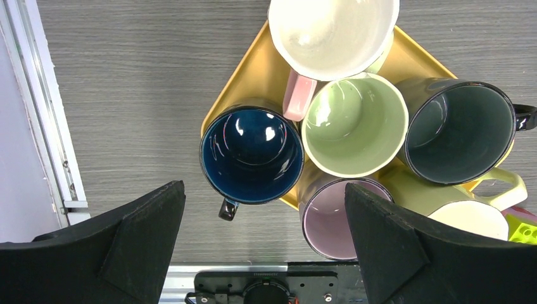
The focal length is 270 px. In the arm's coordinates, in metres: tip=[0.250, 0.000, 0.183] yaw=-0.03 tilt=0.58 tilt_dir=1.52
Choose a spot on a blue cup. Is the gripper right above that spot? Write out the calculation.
Blue cup: pixel (251, 148)
Spot straight below the gripper: (264, 127)
Gap right in the image ≈ -0.015 m
Gap up in the image ≈ -0.024 m
Image right, in the arm's axes = (cos(yaw), sin(yaw)) = (cos(-0.03), sin(-0.03)) = (1.000, -0.030)
Image up, in the arm's axes = (-sin(yaw), cos(yaw)) = (0.030, 1.000)
Move = gap right × image right + gap up × image up = -0.015 × (1.000, -0.030) + (-0.024) × (0.030, 1.000) = (-0.016, -0.024) m
New position = tip + move = (0.250, 0.000) + (-0.016, -0.024) = (0.234, -0.024) m
Length of the move = √((-0.016)² + (-0.024)²) = 0.029 m
Lined up (within 0.02 m)? 0.029 ≥ 0.02, so no
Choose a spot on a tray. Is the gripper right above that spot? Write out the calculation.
Tray: pixel (258, 80)
Spot straight below the gripper: (264, 127)
Gap right in the image ≈ -0.006 m
Gap up in the image ≈ 0.050 m
Image right, in the arm's axes = (cos(yaw), sin(yaw)) = (cos(-0.03), sin(-0.03)) = (1.000, -0.030)
Image up, in the arm's axes = (-sin(yaw), cos(yaw)) = (0.030, 1.000)
Move = gap right × image right + gap up × image up = -0.006 × (1.000, -0.030) + 0.050 × (0.030, 1.000) = (-0.005, 0.050) m
New position = tip + move = (0.250, 0.000) + (-0.005, 0.050) = (0.245, 0.050) m
Length of the move = √((-0.005)² + 0.050²) = 0.050 m
Lined up (within 0.02 m)? 0.050 ≥ 0.02, so no
